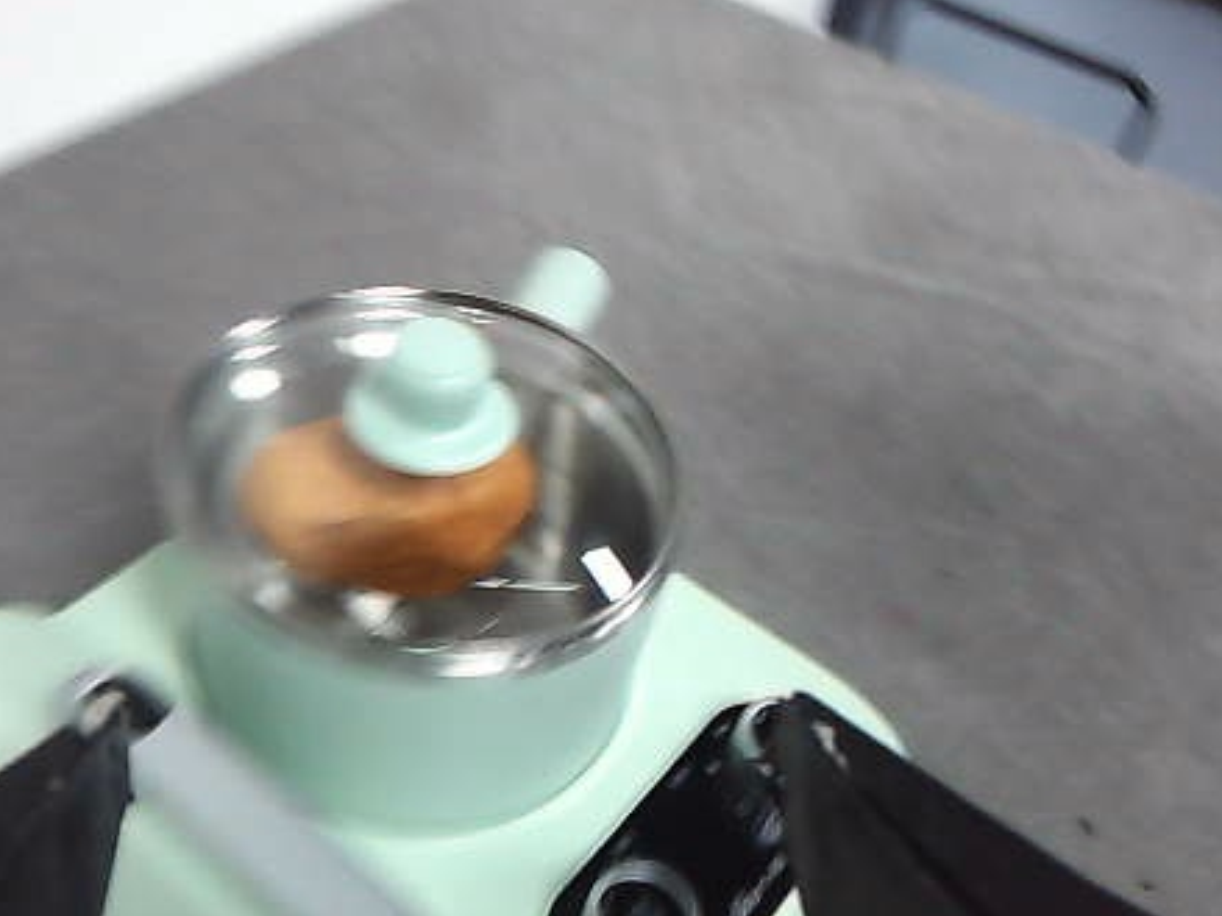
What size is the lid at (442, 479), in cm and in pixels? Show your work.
Real size ≈ 15.2 cm
Opposite edges: (178, 533), (664, 434)
Size in the image = √((664 - 178)² + (533 - 434)²) = 496 px
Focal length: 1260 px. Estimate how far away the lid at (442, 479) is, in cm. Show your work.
Distance = focal length · real size / size in the image = 1260 · 15.2 / 496 = 38.6 cm
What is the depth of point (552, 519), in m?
0.409
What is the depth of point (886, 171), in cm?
80.7
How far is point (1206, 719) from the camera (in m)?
0.518
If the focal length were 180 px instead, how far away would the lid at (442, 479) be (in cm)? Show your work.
Distance = focal length · real size / size in the image = 180 · 15.2 / 496 = 5.5 cm
